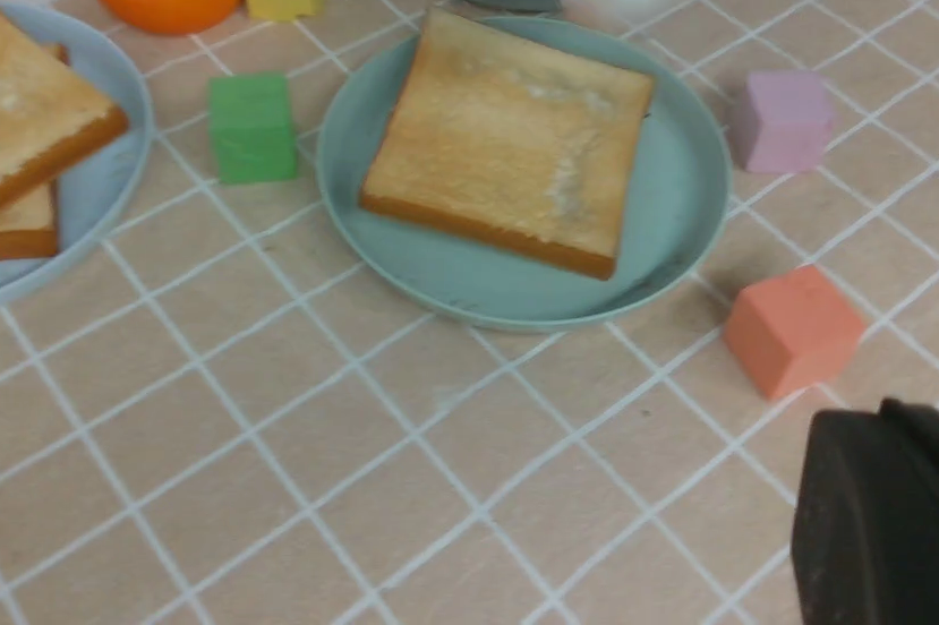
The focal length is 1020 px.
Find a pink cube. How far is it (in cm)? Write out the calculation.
Location: (782, 113)
Edge pixels: (730, 121), (834, 121)
Apparent span = 834 - 730 = 104 px
True span: about 4.8 cm
Distance = focal length * true span / apparent span = 1020 * 4.8 / 104 = 47.1 cm
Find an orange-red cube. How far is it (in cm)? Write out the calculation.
Location: (792, 328)
Edge pixels: (742, 365), (841, 294)
Apparent span = sqrt((841 - 742)^2 + (365 - 294)^2) = 122 px
True span: about 4.7 cm
Distance = focal length * true span / apparent span = 1020 * 4.7 / 122 = 39.3 cm
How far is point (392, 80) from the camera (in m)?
0.497
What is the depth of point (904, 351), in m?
0.431
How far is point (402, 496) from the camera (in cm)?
36.7
